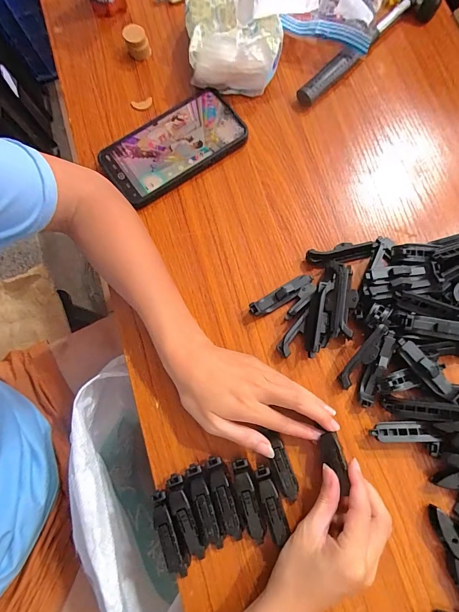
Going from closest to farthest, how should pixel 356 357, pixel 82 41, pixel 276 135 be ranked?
pixel 356 357, pixel 276 135, pixel 82 41

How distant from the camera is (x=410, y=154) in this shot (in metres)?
0.383

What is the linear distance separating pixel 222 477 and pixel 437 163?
41.6cm

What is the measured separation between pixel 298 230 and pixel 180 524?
12.39 inches

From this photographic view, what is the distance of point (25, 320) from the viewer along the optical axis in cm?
68.2

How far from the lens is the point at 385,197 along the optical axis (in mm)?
369

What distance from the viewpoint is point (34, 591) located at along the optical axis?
0.425 m

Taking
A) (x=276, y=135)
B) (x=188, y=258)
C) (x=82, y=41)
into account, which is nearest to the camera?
(x=188, y=258)

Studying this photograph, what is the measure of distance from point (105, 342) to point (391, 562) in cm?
44.3

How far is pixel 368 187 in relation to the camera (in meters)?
0.376

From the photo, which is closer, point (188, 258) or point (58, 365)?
point (188, 258)

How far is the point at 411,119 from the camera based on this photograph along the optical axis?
1.295 ft

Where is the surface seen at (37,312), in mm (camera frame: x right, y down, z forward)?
(-373, 20, 679)

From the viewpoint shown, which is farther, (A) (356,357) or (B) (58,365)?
(B) (58,365)

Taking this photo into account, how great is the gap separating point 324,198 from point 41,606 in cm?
64.2

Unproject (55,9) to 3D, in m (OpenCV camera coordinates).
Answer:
(-0.228, -0.391, 0.503)

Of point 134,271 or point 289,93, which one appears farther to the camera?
point 289,93

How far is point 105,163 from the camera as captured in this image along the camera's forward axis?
0.404m

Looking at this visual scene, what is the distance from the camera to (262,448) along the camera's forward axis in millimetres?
272

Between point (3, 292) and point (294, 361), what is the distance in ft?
2.125

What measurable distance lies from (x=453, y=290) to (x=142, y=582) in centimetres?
46.5

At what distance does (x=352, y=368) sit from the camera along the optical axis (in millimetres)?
302

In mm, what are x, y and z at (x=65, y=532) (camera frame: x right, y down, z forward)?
(-240, 337, 468)
